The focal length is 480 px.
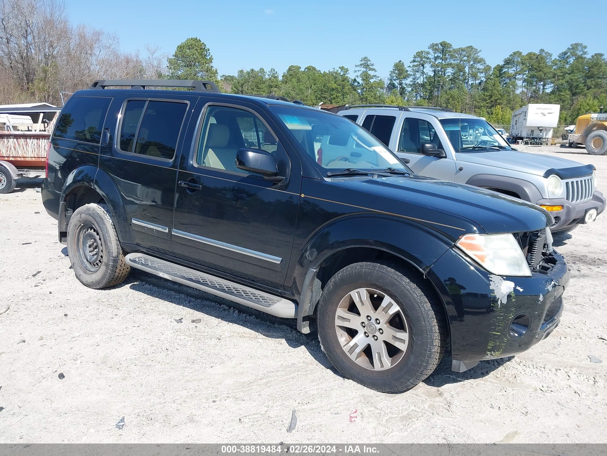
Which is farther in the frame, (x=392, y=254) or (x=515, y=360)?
(x=515, y=360)

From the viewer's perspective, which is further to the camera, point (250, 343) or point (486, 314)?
point (250, 343)

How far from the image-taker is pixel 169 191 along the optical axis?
14.2 feet

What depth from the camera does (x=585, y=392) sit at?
342 cm

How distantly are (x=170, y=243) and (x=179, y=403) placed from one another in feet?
5.48

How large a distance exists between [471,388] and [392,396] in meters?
0.62

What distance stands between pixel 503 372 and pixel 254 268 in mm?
2087

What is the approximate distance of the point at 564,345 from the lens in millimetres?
4156

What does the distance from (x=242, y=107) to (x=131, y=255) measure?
1870 mm

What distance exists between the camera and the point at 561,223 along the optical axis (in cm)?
652

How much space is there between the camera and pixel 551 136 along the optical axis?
4475cm

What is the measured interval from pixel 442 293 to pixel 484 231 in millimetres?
462

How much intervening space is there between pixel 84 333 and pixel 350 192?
8.50 feet

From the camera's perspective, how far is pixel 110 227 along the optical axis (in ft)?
16.0

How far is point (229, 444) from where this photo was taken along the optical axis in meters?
2.77

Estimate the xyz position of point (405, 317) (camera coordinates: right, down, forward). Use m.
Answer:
(0.66, 0.58, 3.12)

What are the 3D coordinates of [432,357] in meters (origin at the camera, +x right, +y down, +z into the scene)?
(0.81, 0.81, 3.04)

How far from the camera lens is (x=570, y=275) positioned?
5930 mm

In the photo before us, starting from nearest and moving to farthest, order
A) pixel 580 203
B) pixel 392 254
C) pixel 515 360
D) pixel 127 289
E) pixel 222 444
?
pixel 222 444 < pixel 392 254 < pixel 515 360 < pixel 127 289 < pixel 580 203

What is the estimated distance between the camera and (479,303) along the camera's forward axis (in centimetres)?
291

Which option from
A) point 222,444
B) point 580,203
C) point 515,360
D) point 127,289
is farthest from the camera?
point 580,203

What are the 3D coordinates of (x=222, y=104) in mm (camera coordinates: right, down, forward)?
(-713, -1087, 4254)
